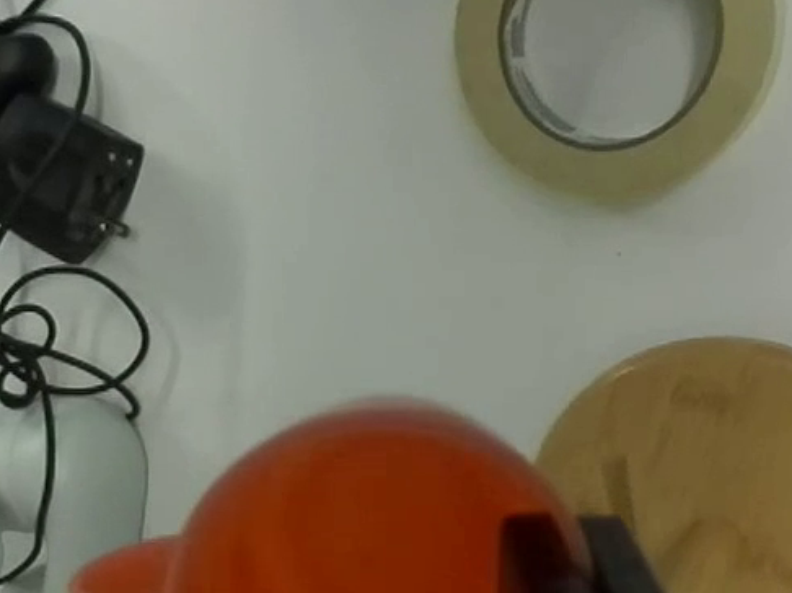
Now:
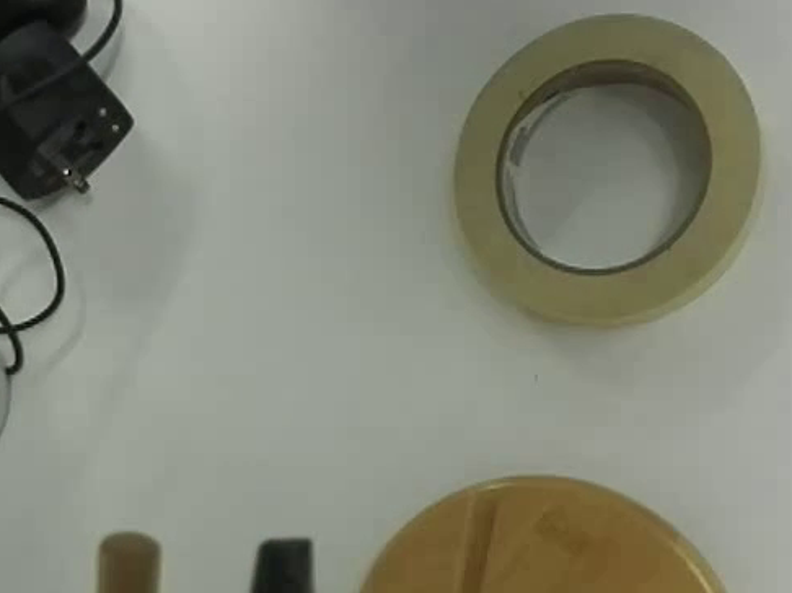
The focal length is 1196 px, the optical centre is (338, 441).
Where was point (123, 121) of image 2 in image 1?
[133, 152]
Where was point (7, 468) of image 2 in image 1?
[165, 503]
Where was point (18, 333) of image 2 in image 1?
[123, 381]
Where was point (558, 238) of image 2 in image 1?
[590, 110]
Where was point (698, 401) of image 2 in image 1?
[788, 223]
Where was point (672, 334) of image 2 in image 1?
[739, 166]
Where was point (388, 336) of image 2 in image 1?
[461, 265]
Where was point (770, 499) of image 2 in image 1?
out of view
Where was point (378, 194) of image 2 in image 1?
[399, 131]
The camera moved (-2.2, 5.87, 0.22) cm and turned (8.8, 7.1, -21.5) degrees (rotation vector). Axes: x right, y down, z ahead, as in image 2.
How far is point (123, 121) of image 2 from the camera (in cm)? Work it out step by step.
In image 1: (133, 152)
Lens distortion: small
Without the rotation = (133, 152) rotated by (-8.8, -7.1, 21.5) degrees = (75, 251)
Disparity in y = 251 − 121 = 130 px
Pixels from centre = 251 − 441 = -190 px
Depth = (focal length × move down − pixels from centre × move ahead) ÷ disparity = (1196 × 5.87 − (-190) × 0.22) ÷ 130 = (7020.52 − (-41.8)) ÷ 130 = 7062.32 ÷ 130 = 54.3 cm
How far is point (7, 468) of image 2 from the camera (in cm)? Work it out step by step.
In image 1: (165, 503)
Lens distortion: small
Without the rotation = (165, 503) rotated by (-8.8, -7.1, 21.5) degrees = (-37, 590)
Disparity in y = 590 − 468 = 122 px
Pixels from centre = 590 − 441 = 149 px
Depth = (focal length × move down − pixels from centre × move ahead) ÷ disparity = (1196 × 5.87 − 149 × 0.22) ÷ 122 = (7020.52 − 32.78) ÷ 122 = 6987.74 ÷ 122 = 57.3 cm
